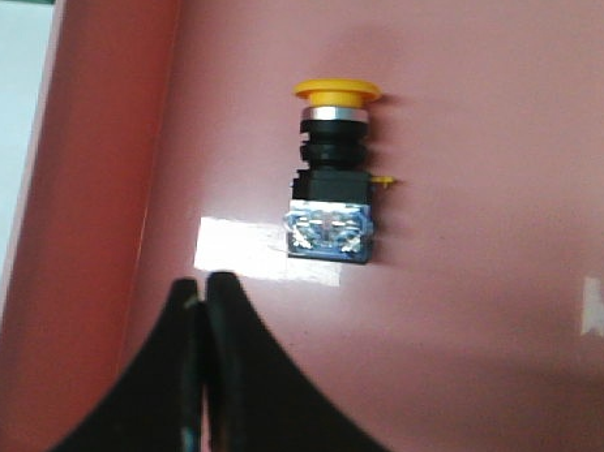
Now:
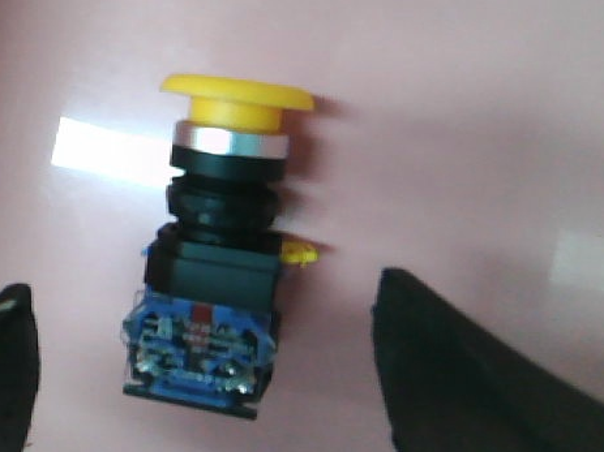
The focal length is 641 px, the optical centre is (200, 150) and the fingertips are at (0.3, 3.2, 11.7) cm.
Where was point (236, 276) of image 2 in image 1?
[346, 185]
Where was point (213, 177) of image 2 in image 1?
[326, 132]
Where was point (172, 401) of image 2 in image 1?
[316, 259]
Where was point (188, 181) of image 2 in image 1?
[313, 138]
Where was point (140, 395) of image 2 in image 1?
[298, 257]
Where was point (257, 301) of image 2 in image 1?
[359, 198]
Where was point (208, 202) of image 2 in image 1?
[325, 146]
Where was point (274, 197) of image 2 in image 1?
[363, 145]
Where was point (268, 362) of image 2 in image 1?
[369, 234]
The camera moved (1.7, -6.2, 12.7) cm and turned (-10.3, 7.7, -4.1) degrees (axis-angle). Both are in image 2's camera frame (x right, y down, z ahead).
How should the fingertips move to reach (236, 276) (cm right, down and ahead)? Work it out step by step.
In image 1: (346, 185)
Lens distortion: small
Corrected for the turn = (346, 185) rotated by (10.3, -7.7, 4.1) degrees = (259, 77)
Shift in y = 77 - 276 = -199 px
Pixels from centre = 77 - 150 = -73 px
Depth = (focal length × move down - pixels from centre × move ahead) / shift = (641 × (-6.2) - (-73) × 12.7) / (-199) = (-3974.2 - (-927.1)) / (-199) = -3047.1 / (-199) = 15.3 cm
Right of the camera = (x - centre x) × depth / focal length = (236 - 200) × 15.3 / 641 = 0.9 cm
Down from the camera = (y - centre y) × depth / focal length = (276 - 150) × 15.3 / 641 = 3.0 cm
From the fingertips = (right, down, depth) - fingertips = (0.9, 3.0, 15.3) - (0.3, 3.2, 11.7) = (0.6, -0.2, 3.6) cm
Between the fingers? no
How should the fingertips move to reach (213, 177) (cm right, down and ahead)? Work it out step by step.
In image 1: (326, 132)
Lens distortion: small
Corrected for the turn = (326, 132) rotated by (10.3, -7.7, 4.1) degrees = (245, 22)
Shift in y = 22 - 177 = -155 px
Pixels from centre = 22 - 150 = -128 px
Depth = (focal length × move down - pixels from centre × move ahead) / shift = (641 × (-6.2) - (-128) × 12.7) / (-155) = (-3974.2 - (-1625.6)) / (-155) = -2348.6 / (-155) = 15.2 cm
Right of the camera = (x - centre x) × depth / focal length = (213 - 200) × 15.2 / 641 = 0.3 cm
Down from the camera = (y - centre y) × depth / focal length = (177 - 150) × 15.2 / 641 = 0.6 cm
From the fingertips = (right, down, depth) - fingertips = (0.3, 0.6, 15.2) - (0.3, 3.2, 11.7) = (0.0, -2.6, 3.5) cm
Between the fingers? no
